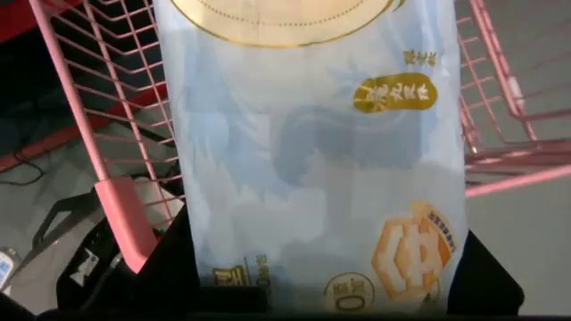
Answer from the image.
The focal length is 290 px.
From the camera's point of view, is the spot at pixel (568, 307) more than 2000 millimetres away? no
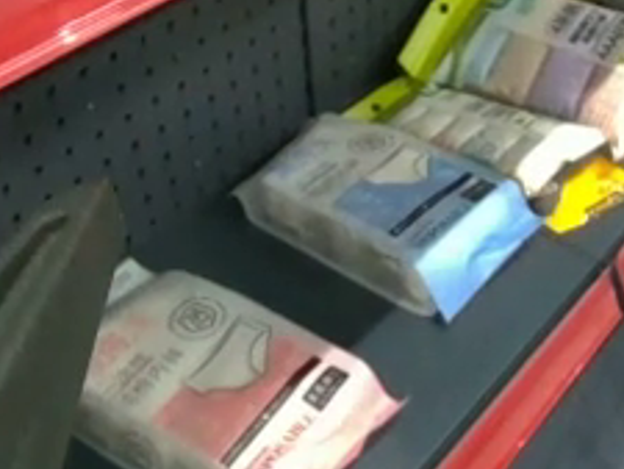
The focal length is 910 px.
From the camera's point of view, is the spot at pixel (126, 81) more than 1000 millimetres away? no
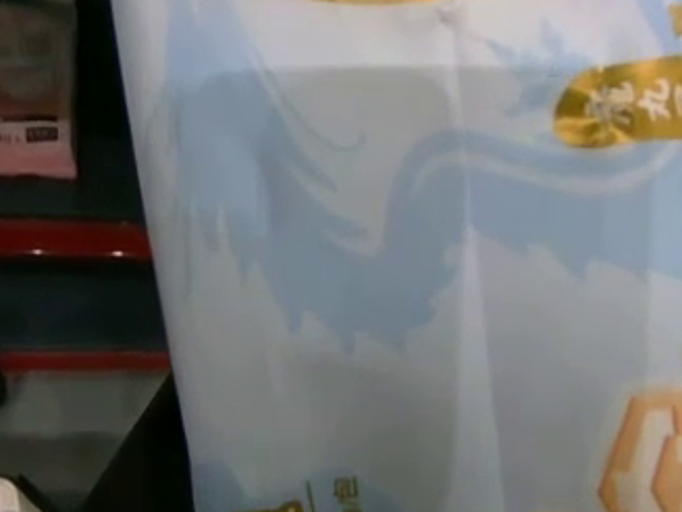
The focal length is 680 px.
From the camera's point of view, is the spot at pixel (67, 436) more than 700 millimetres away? yes
